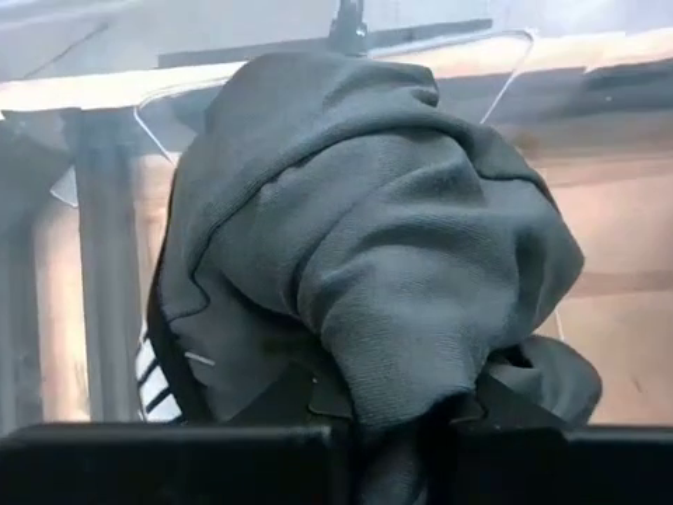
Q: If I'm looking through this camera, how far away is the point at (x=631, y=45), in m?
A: 0.24
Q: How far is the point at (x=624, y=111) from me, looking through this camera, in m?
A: 0.25
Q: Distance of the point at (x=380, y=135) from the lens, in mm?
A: 99
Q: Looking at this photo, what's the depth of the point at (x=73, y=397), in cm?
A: 22
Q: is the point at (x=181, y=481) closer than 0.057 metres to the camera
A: Yep
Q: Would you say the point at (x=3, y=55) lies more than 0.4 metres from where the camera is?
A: Nope
